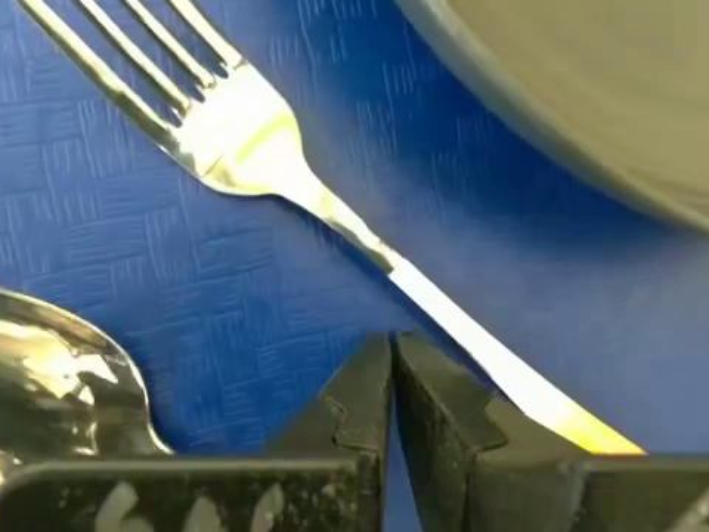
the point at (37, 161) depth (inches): 4.0
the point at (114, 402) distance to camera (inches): 4.1
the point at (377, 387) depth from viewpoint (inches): 3.0
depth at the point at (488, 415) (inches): 2.6
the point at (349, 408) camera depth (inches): 2.7
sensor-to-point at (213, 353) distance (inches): 4.5
